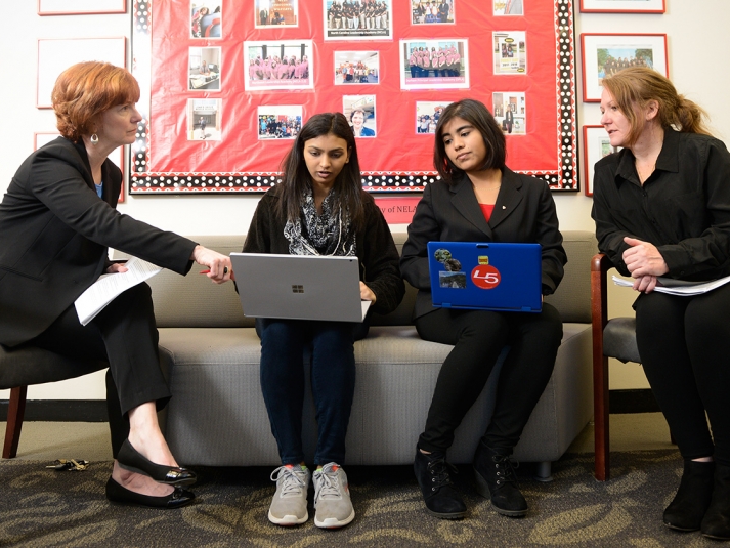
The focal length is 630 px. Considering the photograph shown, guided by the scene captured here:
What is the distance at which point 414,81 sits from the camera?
248cm

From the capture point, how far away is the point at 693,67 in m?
2.52

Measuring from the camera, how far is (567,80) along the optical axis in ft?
8.16

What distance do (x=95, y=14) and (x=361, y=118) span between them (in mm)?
1140

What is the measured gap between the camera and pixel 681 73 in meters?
2.52

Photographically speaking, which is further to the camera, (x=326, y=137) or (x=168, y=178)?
(x=168, y=178)

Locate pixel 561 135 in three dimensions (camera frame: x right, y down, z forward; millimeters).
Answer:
(780, -548, 2488)

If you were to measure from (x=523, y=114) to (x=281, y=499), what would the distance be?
5.78 ft

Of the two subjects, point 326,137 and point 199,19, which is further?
point 199,19

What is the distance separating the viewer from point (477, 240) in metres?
1.76

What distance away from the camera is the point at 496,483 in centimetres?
150

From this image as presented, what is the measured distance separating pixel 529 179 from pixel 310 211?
66 centimetres

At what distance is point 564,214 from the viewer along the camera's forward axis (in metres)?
2.50

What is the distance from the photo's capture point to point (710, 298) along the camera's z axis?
1433 millimetres

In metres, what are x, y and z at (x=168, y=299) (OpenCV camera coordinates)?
(-0.68, 0.09, 2.19)

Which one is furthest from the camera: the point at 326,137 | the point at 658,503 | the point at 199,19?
the point at 199,19

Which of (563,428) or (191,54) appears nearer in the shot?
(563,428)

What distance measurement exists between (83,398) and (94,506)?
3.74ft

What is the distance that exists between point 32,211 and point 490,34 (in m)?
1.79

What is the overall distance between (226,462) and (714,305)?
4.11 feet

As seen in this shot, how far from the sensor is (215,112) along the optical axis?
248 cm

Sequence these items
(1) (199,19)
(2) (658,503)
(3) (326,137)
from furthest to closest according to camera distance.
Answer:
(1) (199,19)
(3) (326,137)
(2) (658,503)

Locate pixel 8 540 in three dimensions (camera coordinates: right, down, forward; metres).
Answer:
(-0.75, 0.56, 1.32)
